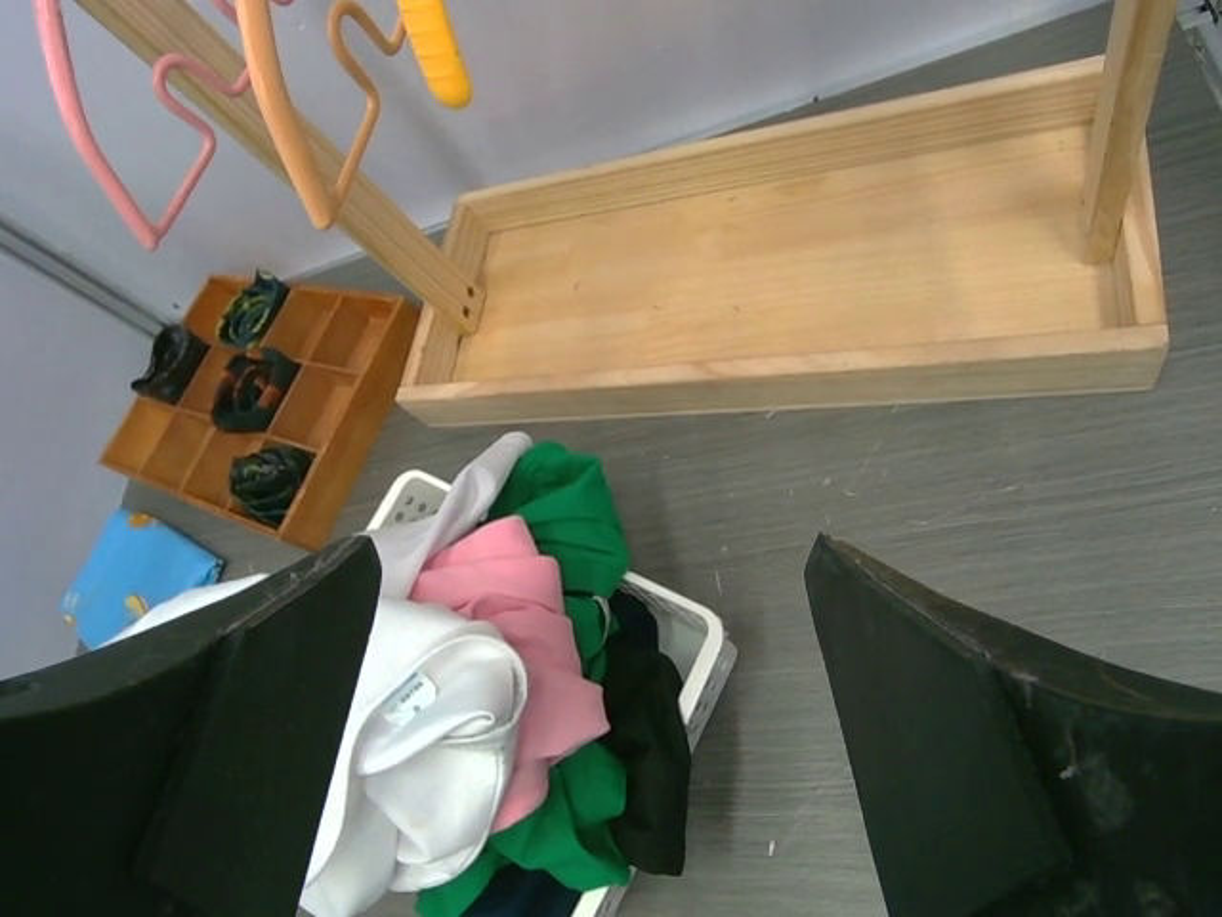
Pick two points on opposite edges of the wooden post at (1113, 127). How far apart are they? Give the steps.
Real size ≈ 2.6 cm
Edge pixels: (1095, 124), (1143, 133)
Apparent size = sqrt((1143 - 1095)^2 + (133 - 124)^2) = 49 px
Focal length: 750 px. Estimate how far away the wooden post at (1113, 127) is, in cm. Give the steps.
Distance = focal length * real size / apparent size = 750 * 2.6 / 49 = 39.8 cm
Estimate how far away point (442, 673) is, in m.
0.32
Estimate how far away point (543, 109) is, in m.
0.72
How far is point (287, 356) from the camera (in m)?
0.76
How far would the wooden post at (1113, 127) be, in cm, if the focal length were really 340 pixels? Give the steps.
Distance = focal length * real size / apparent size = 340 * 2.6 / 49 = 18.0 cm
